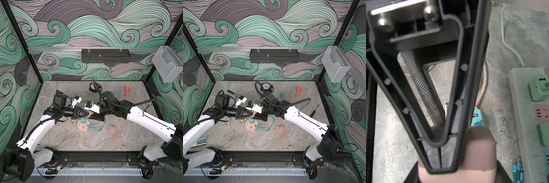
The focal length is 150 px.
Operator: Which is further into the scene, the strip seen at (534, 128) or pixel (394, 60)?
Robot: strip seen at (534, 128)
Operator: Need depth of pixel (377, 167) from the camera. (Unit: cm) Roughly is fine. Number only.
Robot: 30
Operator: Distance from camera to pixel (541, 157) minus distance to pixel (461, 50): what is it? (Unit: cm) Roughly is fine. Number only.
Robot: 23
Operator: Report the depth value at pixel (519, 133). (Unit: cm) Roughly is fine. Number only.
Robot: 32
Operator: Pixel (382, 120) vs pixel (422, 155): is the first one farther from the camera?
Robot: Yes
